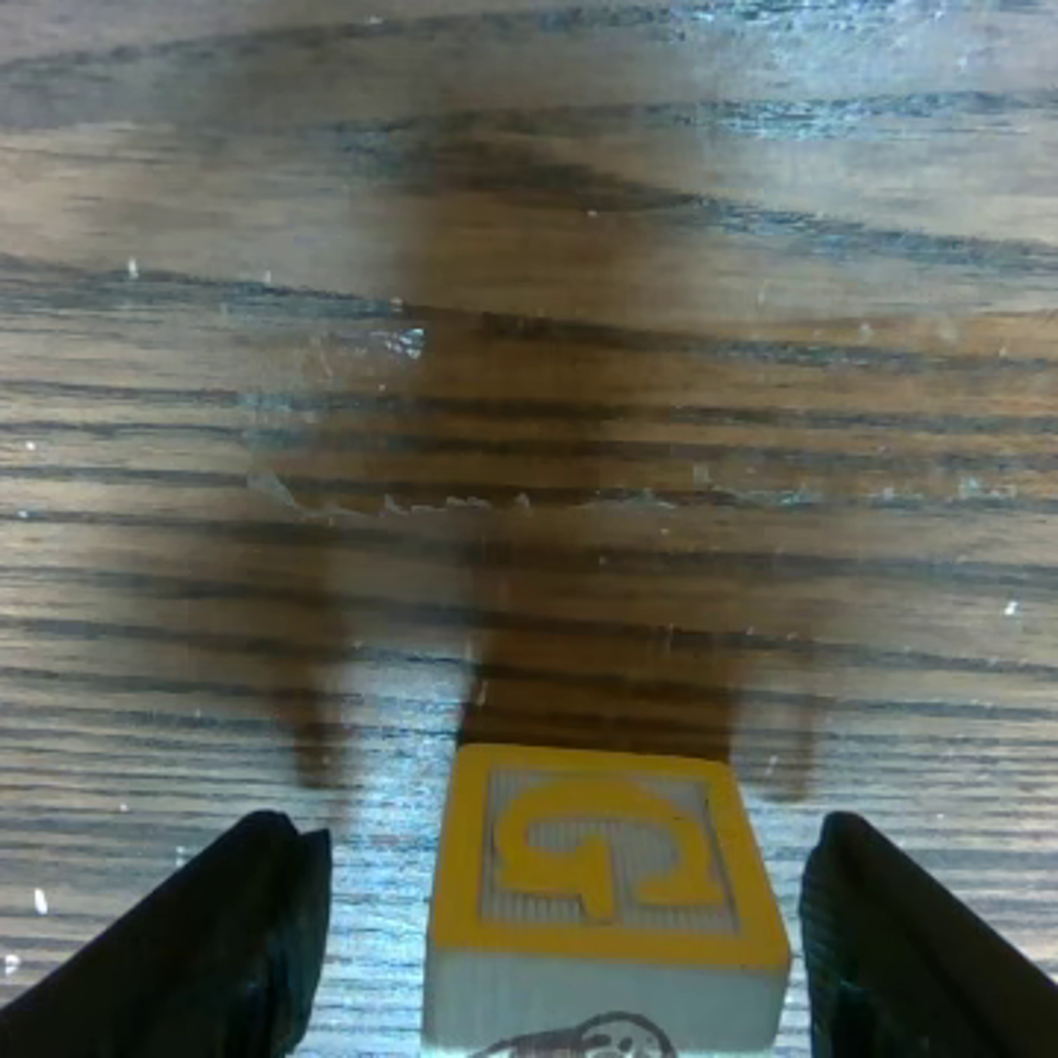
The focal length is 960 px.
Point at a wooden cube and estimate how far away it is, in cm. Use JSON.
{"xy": [609, 944], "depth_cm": 7.8}
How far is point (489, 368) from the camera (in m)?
0.089
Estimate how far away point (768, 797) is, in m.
0.105
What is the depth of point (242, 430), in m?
0.092
